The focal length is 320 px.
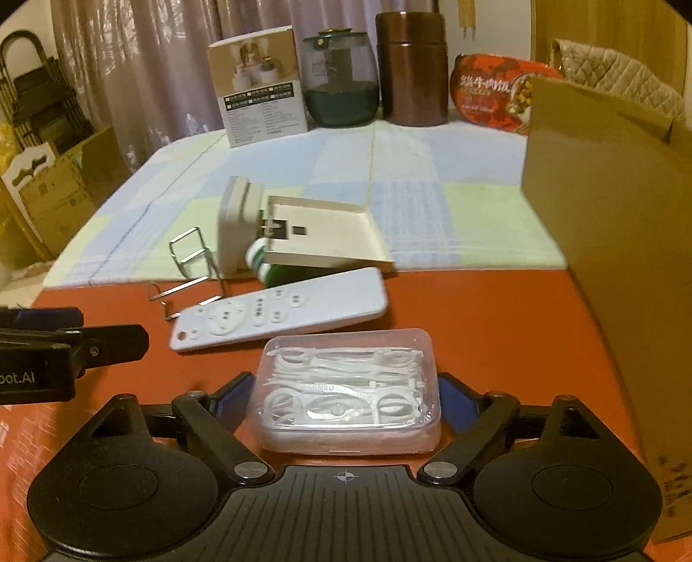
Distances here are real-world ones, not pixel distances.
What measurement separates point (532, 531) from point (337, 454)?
89mm

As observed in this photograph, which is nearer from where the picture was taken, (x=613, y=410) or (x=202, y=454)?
(x=202, y=454)

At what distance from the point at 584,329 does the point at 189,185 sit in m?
0.46

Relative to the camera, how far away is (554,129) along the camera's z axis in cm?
19.3

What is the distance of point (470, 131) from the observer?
16.62 inches

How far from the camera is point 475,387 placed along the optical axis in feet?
0.53

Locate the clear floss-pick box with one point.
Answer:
(348,389)

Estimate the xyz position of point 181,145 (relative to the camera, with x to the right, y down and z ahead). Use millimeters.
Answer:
(-324, -307, 536)

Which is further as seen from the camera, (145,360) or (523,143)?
(523,143)

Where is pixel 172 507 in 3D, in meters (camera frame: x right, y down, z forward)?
(-0.030, 0.036, 0.043)

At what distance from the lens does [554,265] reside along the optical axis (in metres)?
0.22

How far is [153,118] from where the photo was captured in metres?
1.21

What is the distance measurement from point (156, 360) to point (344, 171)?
0.28 metres

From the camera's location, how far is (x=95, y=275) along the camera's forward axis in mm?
281

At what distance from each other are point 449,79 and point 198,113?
1.27 meters

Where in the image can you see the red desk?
[476, 311]

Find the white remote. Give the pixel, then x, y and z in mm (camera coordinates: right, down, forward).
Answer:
(281,314), at (-37, 8, 192)

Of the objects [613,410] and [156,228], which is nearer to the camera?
[613,410]

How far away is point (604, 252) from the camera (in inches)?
6.23

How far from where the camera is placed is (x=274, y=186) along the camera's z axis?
0.34 meters
